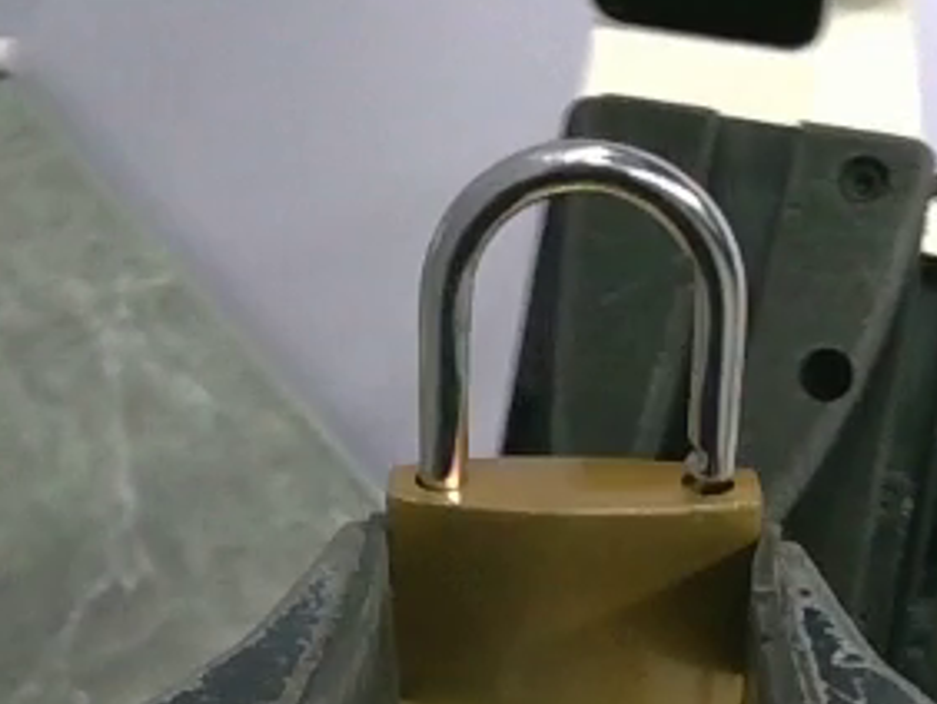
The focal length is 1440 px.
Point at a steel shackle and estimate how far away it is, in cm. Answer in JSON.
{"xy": [569, 167], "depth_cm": 12.5}
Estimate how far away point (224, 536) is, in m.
0.705
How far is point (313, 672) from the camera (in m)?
0.102
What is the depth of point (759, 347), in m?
0.204
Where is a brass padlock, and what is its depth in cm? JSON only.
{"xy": [569, 559], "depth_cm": 13.7}
